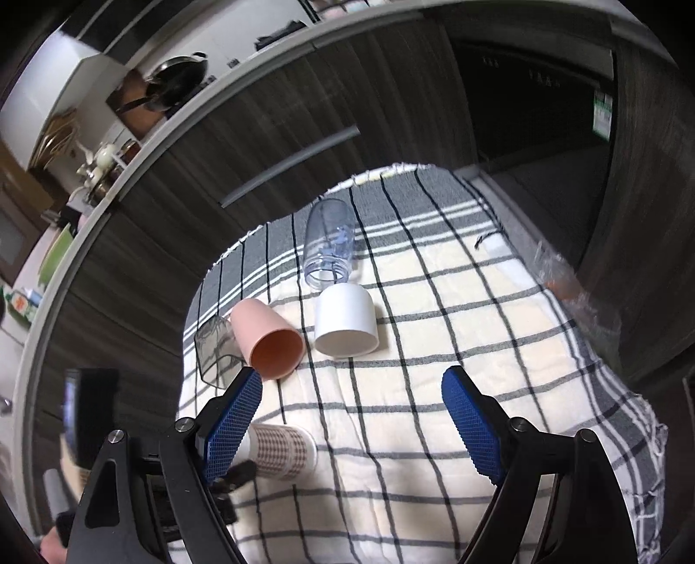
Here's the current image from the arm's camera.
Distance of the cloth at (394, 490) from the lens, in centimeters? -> About 20.5 centimeters
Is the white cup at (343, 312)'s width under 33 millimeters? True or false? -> False
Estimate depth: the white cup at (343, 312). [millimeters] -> About 262 millimeters
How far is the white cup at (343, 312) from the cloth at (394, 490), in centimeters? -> About 18.5 centimeters
